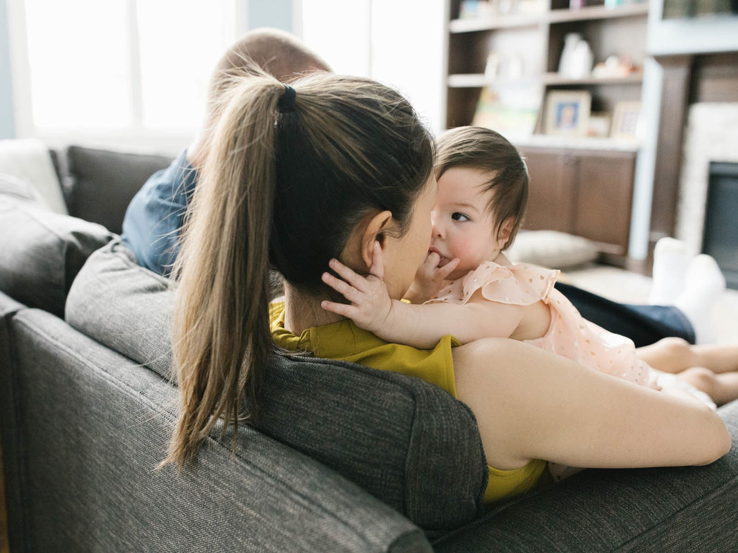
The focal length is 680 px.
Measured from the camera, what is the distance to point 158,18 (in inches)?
205

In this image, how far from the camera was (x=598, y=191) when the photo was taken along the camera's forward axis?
4.77 meters

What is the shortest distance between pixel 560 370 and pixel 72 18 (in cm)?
498

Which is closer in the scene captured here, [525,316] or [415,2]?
[525,316]

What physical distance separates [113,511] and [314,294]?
500mm

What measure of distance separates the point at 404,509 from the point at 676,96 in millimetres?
4258

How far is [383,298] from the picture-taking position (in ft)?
2.76

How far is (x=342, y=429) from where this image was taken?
2.43 ft

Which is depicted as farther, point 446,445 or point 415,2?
point 415,2

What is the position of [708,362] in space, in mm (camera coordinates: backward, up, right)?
(-1832, -231, 911)

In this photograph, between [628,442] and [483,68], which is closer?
[628,442]

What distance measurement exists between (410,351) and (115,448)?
49 centimetres

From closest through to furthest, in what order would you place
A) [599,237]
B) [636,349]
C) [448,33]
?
[636,349], [599,237], [448,33]

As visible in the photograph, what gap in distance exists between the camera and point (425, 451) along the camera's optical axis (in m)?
0.71

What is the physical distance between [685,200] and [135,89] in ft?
13.0

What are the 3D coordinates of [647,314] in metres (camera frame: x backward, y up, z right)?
(-1.94, -0.11, 0.79)

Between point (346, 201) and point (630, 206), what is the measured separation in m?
4.27

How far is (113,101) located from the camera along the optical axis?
16.8 feet

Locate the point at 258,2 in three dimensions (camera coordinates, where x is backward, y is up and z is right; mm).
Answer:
(-5585, 2265, -915)

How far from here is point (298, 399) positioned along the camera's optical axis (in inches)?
30.8

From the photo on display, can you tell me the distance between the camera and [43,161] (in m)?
2.68

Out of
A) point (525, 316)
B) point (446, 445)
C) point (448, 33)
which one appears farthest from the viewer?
point (448, 33)

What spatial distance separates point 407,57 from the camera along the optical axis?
21.6 feet
